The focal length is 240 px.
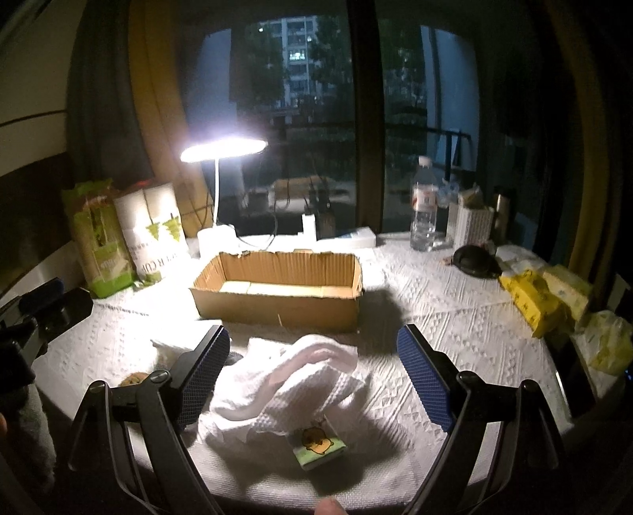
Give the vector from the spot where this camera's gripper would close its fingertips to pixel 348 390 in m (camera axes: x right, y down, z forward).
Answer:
(0.032, 0.089, 0.077)

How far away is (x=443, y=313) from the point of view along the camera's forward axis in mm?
355

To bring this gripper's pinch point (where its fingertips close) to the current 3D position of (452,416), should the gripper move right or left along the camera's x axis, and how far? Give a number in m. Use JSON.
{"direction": "right", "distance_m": 0.042}

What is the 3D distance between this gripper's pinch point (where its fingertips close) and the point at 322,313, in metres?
0.20

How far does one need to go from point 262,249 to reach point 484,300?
50.9 cm

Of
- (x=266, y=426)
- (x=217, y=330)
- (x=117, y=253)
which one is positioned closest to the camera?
(x=217, y=330)

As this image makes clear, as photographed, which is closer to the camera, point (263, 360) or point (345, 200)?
point (263, 360)

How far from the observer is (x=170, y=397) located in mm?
60

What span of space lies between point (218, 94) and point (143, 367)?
68.9 centimetres

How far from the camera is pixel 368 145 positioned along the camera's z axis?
59.3cm

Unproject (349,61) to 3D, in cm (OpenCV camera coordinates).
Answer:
(10.4, -56.4, 52.4)

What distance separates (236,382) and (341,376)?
0.372 ft

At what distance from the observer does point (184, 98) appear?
1.715ft

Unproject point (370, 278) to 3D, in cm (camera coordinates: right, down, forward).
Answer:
(11.1, 3.9, 46.6)

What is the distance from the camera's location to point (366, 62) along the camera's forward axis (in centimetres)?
48.4

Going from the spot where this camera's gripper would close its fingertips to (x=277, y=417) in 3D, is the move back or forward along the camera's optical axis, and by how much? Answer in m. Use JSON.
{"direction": "forward", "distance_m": 0.062}

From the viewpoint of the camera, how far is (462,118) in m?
0.57

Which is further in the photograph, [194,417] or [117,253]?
[117,253]

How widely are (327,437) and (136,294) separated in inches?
18.89

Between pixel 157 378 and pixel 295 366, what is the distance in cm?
18.4

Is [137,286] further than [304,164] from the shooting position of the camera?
No

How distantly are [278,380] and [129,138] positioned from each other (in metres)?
0.66

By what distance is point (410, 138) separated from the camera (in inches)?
23.58

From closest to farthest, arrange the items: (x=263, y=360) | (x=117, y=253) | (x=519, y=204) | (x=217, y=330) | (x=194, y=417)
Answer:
(x=194, y=417) → (x=217, y=330) → (x=263, y=360) → (x=117, y=253) → (x=519, y=204)

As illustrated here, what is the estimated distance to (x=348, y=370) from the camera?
265 millimetres

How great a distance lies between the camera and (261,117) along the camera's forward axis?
1.928 ft

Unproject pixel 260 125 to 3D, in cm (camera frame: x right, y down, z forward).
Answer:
(-14.7, -37.0, 59.7)
